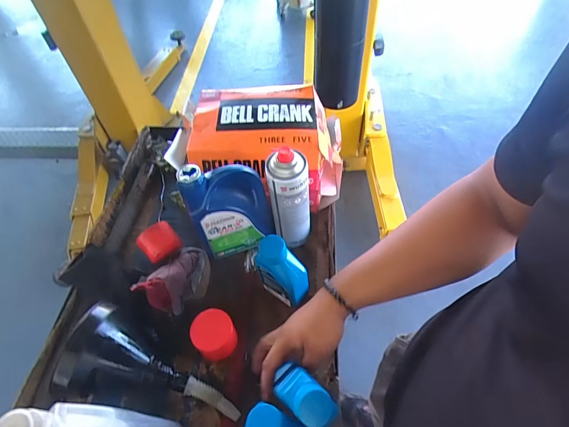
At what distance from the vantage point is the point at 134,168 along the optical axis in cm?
77.5

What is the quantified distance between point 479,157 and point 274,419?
1.721 meters

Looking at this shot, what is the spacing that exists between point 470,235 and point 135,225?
59.7 centimetres

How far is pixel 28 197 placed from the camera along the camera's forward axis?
2021 millimetres

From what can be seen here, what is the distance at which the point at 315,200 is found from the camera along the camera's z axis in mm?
668

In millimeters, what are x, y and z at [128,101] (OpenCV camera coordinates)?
(-789, -564, 1777)

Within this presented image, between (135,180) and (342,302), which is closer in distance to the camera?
(342,302)

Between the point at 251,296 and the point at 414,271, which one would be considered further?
the point at 251,296

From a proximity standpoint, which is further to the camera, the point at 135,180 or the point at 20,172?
the point at 20,172

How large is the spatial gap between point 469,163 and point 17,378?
258.9cm

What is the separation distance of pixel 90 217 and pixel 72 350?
130.1cm

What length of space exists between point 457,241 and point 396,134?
146.8cm

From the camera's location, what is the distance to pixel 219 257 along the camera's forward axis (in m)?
0.645

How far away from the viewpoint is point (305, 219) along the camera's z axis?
24.00 inches

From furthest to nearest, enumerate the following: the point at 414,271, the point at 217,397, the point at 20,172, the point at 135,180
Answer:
the point at 20,172, the point at 135,180, the point at 217,397, the point at 414,271

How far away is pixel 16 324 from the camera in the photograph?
6.411ft

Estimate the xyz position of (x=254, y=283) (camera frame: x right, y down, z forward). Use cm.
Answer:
(-5.4, 12.5, 62.9)

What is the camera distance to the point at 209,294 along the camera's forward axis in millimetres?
624

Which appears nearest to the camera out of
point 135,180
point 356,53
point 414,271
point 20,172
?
point 414,271

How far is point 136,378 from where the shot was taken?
0.490 meters

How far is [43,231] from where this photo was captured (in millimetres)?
2066

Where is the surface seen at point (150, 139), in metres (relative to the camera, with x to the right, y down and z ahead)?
(-0.315, -0.173, 0.824)

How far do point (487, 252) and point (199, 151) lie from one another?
45.2 centimetres
